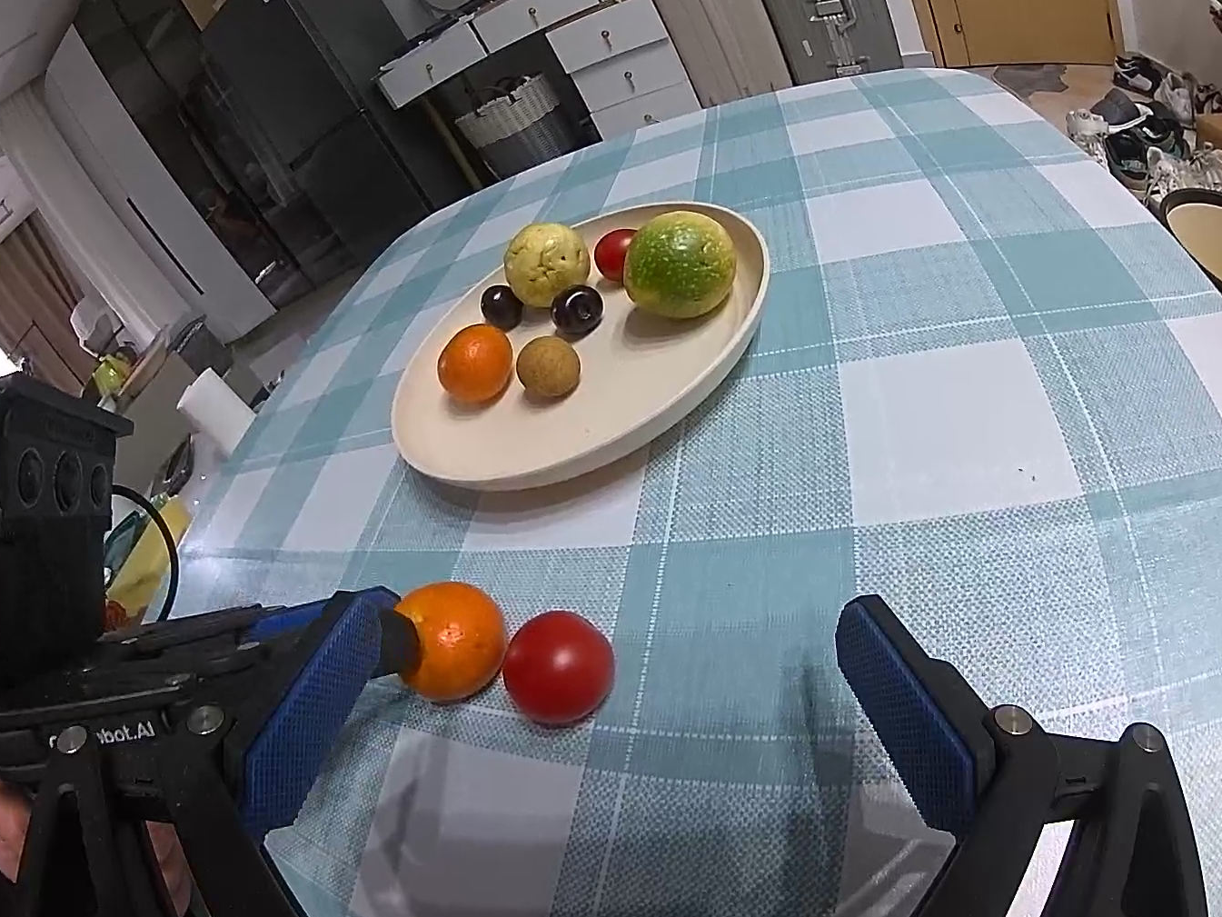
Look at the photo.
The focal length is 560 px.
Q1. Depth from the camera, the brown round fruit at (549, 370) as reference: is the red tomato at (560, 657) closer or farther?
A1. Closer

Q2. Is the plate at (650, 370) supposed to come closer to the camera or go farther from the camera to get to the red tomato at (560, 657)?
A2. Closer

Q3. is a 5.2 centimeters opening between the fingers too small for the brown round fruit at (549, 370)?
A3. No

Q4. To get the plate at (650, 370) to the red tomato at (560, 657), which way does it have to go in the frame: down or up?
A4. Down

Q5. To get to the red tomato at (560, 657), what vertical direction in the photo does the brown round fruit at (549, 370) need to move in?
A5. Down

